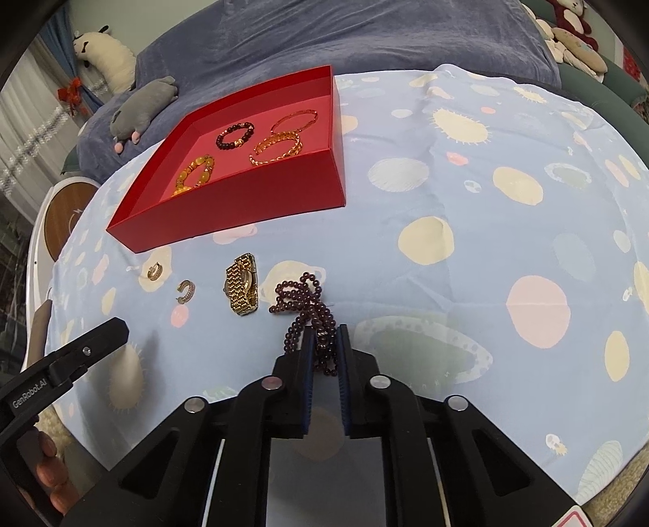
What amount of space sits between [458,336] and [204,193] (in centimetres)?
18.3

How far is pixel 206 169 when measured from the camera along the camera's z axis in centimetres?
25.2

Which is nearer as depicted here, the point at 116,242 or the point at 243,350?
the point at 243,350

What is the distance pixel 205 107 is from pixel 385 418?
0.427 m

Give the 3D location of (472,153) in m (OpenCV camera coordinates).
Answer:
(0.128, -0.105, 0.175)

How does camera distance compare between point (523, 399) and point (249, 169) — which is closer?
point (523, 399)

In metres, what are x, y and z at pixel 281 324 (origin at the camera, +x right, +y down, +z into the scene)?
(-0.026, 0.030, 0.142)

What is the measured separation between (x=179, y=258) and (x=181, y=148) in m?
0.219

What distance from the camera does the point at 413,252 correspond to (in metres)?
0.143

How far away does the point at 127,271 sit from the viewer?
0.213 metres

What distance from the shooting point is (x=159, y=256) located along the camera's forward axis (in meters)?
0.207

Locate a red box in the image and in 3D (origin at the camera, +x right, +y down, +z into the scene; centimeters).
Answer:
(243, 206), at (-6.0, -4.8, 17.2)

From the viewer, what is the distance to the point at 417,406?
2.58 inches

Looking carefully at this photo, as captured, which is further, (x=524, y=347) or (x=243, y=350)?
(x=243, y=350)

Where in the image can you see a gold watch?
(243, 283)

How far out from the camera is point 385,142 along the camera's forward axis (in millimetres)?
205

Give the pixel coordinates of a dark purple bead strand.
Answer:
[301, 298]

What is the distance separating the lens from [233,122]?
321mm

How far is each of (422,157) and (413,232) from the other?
0.262 feet

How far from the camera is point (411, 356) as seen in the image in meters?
0.116
